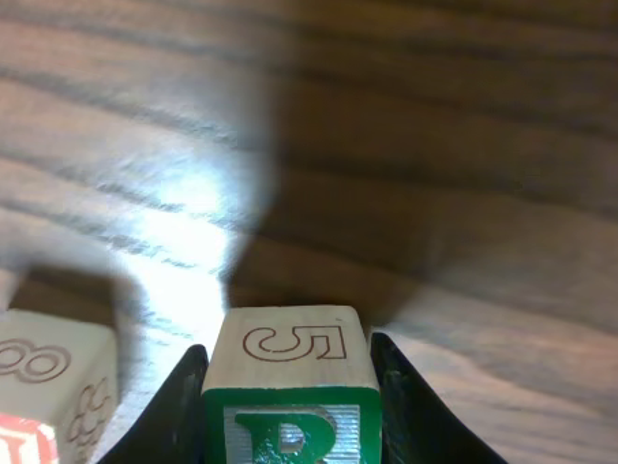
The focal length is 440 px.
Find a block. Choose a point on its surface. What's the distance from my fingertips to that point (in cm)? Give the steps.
Where the fingertips would meet: at (275, 379), depth: about 9.5 cm
Block: at (291, 397), depth: about 7.4 cm
Ahead = object depth - fingertip depth = 7.4 - 9.5 = -2.1 cm
Right of the fingertips: about 0.3 cm
Down from the fingertips: about -0.5 cm
Distance = sqrt(ahead^2 + right^2 + down^2) = sqrt((-2.1)^2 + 0.3^2 + (-0.5)^2) = 2.2 cm
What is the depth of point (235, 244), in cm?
9.9
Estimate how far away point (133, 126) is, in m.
0.090
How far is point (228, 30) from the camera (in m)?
0.081
